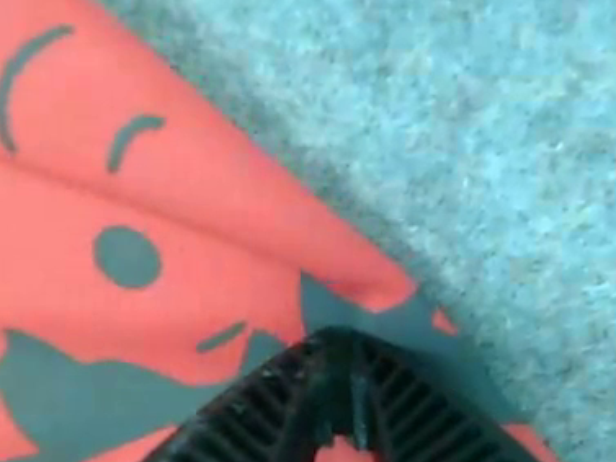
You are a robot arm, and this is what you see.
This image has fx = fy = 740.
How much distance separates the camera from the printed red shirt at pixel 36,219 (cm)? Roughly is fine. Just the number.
12

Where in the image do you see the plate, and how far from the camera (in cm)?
No plate visible.

